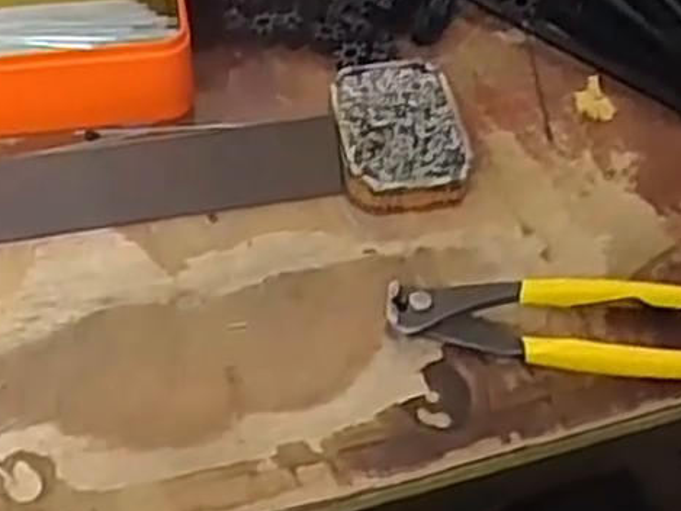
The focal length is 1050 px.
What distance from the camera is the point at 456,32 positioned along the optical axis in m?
0.587

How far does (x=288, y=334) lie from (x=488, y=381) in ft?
0.291

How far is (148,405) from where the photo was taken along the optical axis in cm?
43.0

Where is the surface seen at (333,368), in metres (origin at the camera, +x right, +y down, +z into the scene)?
(-0.003, 0.048, 0.447)

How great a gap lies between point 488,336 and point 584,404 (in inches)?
2.00

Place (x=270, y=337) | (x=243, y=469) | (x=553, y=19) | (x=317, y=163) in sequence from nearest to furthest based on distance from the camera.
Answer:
(x=243, y=469) < (x=270, y=337) < (x=317, y=163) < (x=553, y=19)

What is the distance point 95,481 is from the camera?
1.336 ft

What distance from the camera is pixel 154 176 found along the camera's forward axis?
0.489 metres

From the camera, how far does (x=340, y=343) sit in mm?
456

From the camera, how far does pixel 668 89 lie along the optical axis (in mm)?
562

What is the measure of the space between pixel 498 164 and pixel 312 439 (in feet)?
0.586

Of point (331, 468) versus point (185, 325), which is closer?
point (331, 468)

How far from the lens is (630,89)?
56.5 centimetres

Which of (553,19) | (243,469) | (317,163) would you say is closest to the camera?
(243,469)

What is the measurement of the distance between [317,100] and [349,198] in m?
0.075

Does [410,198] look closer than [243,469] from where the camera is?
No

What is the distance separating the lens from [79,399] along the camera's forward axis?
0.431 metres

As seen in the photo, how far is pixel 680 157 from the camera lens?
53.9 cm

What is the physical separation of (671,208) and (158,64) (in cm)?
25.8

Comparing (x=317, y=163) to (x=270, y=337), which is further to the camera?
(x=317, y=163)

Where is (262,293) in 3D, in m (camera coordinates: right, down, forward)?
(-0.035, 0.017, 0.472)

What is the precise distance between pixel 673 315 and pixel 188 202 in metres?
0.226

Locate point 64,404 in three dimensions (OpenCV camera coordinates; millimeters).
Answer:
(-114, 61, 429)
